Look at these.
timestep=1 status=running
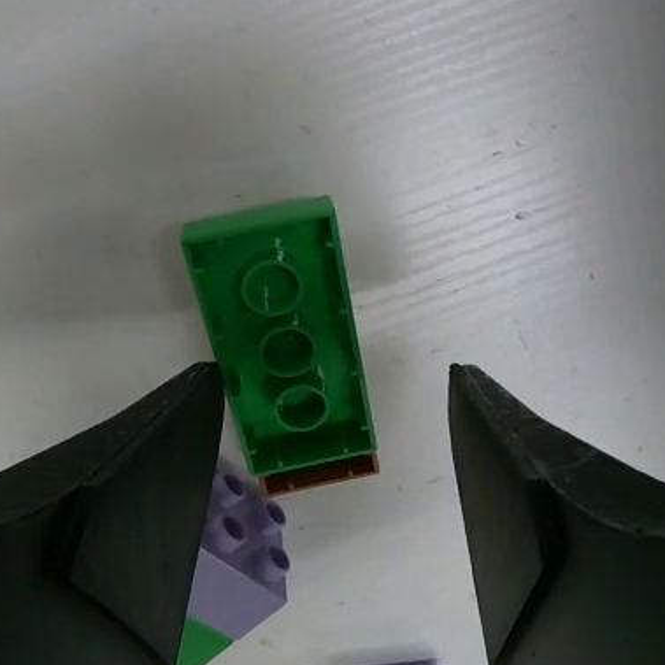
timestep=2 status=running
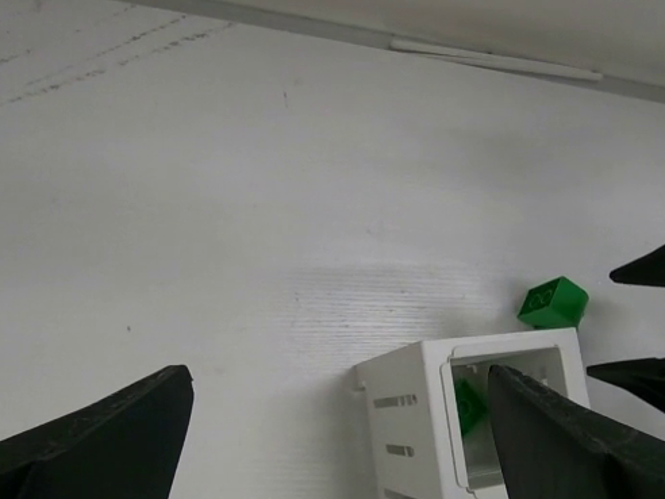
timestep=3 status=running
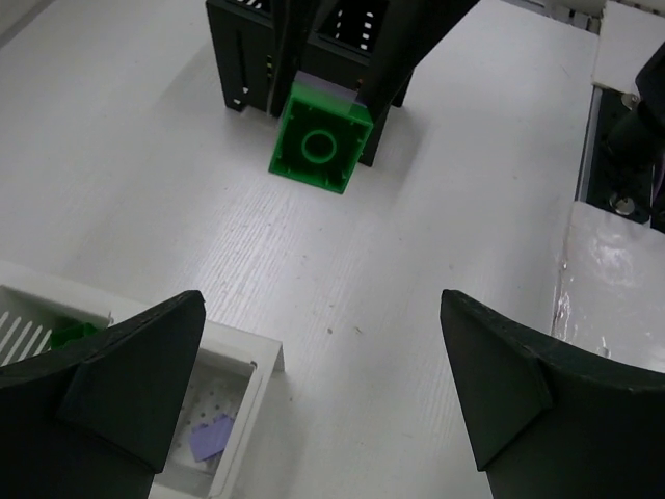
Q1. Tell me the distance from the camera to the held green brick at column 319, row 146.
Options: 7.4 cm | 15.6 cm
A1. 15.6 cm

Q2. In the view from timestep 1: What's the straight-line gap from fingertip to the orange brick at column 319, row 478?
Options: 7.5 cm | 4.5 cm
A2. 4.5 cm

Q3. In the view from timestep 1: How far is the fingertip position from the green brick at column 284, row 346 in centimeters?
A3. 1.3 cm.

